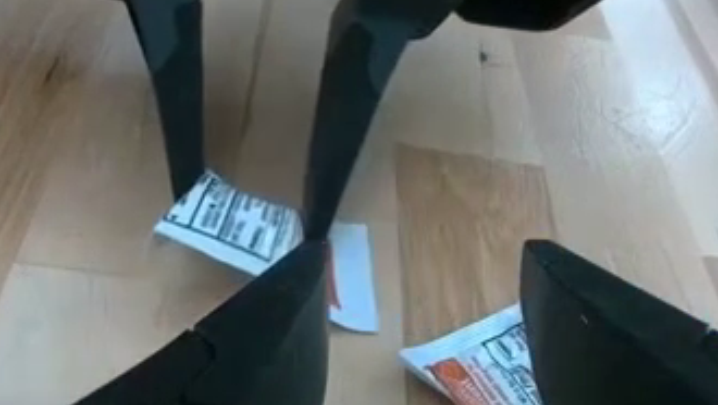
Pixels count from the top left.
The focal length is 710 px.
What's the depth to pixel x=666, y=127 (inches)? About 9.4 inches.
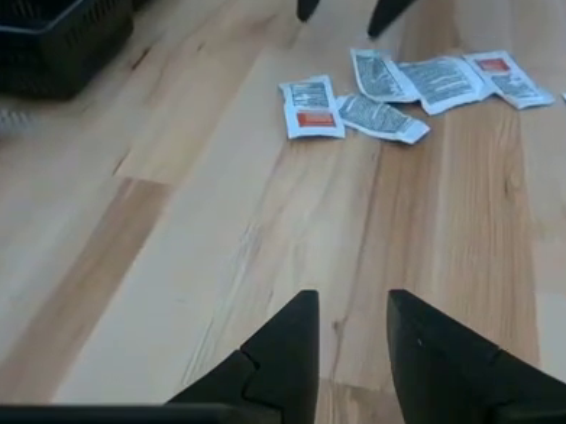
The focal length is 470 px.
What's the depth to pixel x=309, y=401 (inches)? About 3.1 inches.
